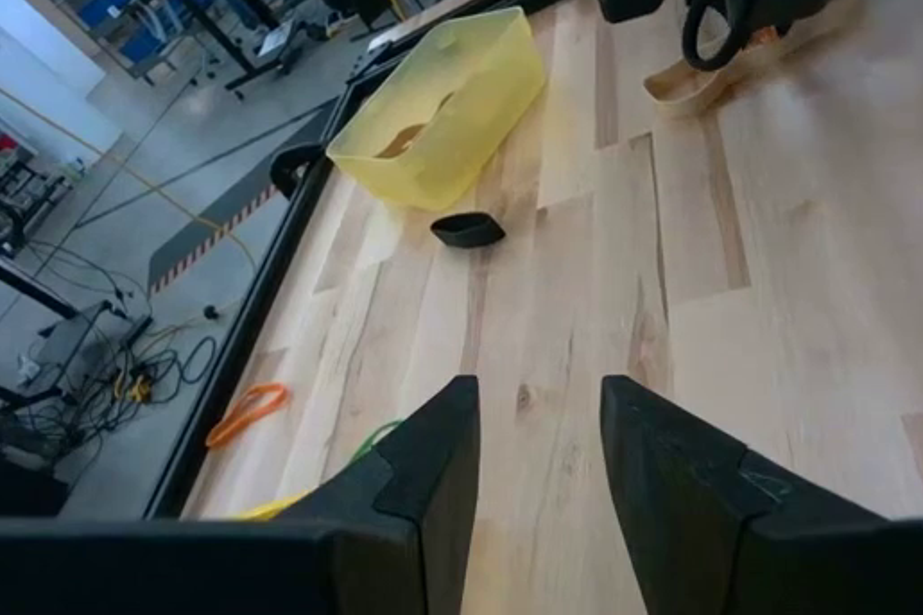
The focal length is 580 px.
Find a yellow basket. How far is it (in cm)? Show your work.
Location: (414, 147)
Endpoints: (375, 195), (524, 18)
Apparent size = √((524 − 375)² + (195 − 18)²) = 231 px
True size ≈ 19.5 cm
Distance = focal length × true size ÷ apparent size = 580 × 19.5 ÷ 231 = 49.0 cm
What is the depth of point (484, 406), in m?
0.339
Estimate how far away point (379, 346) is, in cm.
42.1
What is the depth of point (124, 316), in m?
3.026
